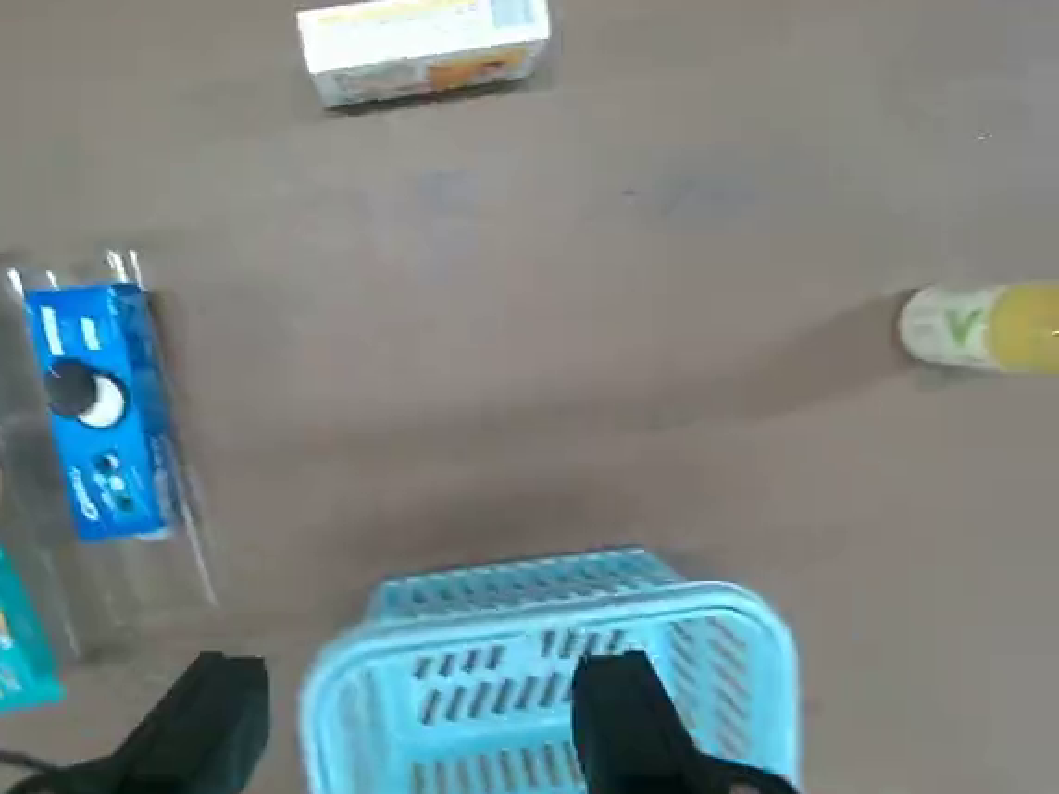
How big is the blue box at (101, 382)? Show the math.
Actual span ≈ 17.4 cm
Endpoints: (85, 288), (128, 536)
Span in pixels = √((128 − 85)² + (536 − 288)²) = 252 px
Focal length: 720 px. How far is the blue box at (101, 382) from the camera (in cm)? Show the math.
Distance from the camera = focal length × actual span / span in pixels = 720 × 17.4 / 252 = 49.7 cm
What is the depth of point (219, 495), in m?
0.593
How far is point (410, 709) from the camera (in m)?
0.646
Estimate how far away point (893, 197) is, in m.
0.585
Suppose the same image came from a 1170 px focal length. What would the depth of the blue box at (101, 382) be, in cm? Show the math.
Distance from the camera = focal length × actual span / span in pixels = 1170 × 17.4 / 252 = 80.8 cm
